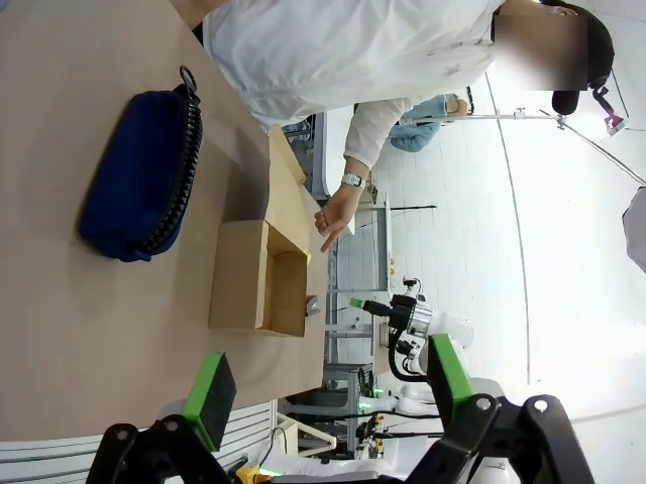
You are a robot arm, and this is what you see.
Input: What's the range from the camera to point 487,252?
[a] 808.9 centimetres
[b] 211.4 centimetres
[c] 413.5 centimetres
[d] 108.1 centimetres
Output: c
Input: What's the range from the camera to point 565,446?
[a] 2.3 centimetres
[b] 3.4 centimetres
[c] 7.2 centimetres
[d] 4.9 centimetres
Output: c
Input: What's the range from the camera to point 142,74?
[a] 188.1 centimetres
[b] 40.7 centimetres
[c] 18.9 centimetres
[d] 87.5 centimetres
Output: b
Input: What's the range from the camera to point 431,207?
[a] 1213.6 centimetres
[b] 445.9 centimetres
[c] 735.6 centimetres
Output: b
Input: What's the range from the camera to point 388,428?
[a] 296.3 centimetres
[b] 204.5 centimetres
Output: a
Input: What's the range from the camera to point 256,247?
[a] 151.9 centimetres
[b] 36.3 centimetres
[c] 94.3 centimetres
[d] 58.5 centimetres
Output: d
